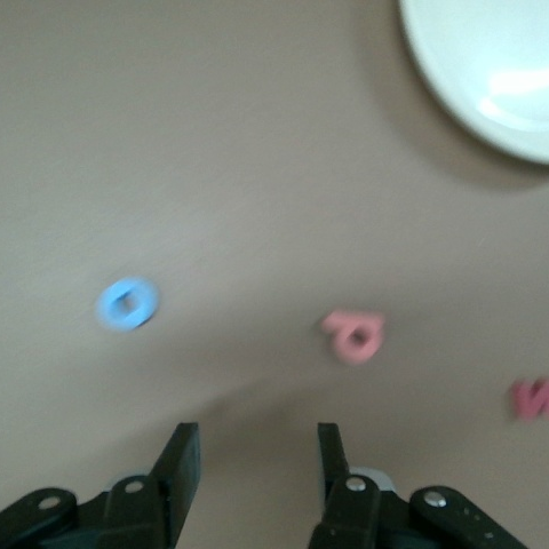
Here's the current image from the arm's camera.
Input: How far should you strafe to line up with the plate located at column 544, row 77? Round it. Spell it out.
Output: Eighteen centimetres right.
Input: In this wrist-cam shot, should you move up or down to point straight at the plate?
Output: Up.
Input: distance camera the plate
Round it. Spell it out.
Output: Twenty-nine centimetres.
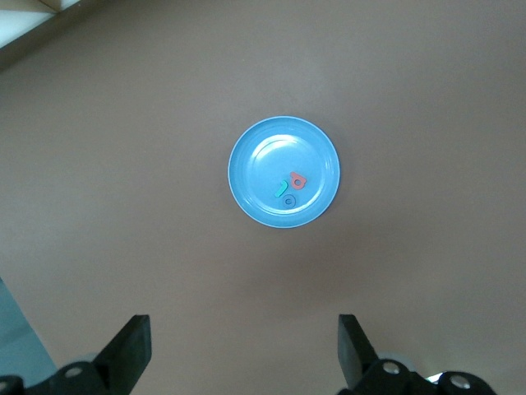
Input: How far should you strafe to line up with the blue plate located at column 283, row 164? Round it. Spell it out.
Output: Four centimetres right.
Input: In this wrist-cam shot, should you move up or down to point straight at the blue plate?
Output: Up.
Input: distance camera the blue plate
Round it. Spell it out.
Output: Fifty-eight centimetres.
